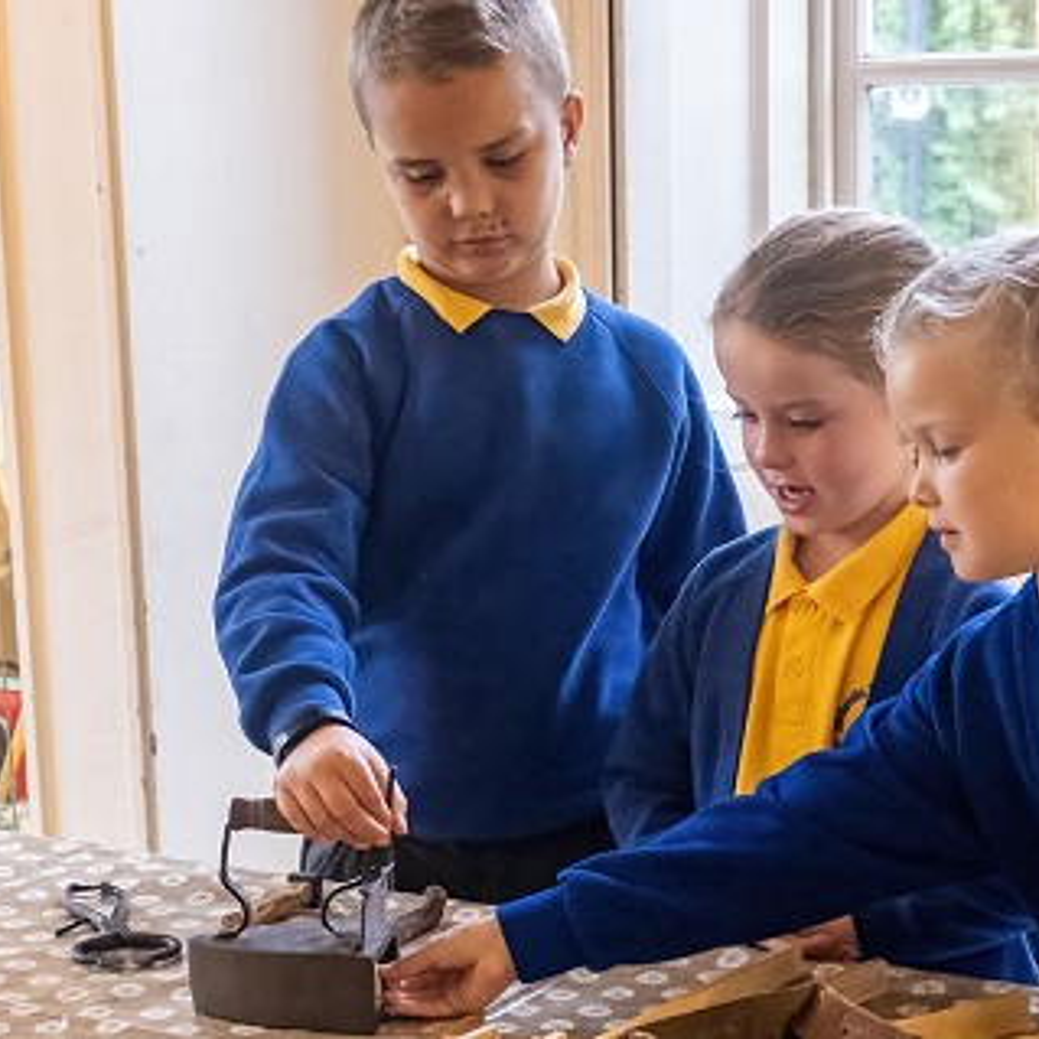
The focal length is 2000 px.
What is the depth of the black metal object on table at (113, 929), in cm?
130.9
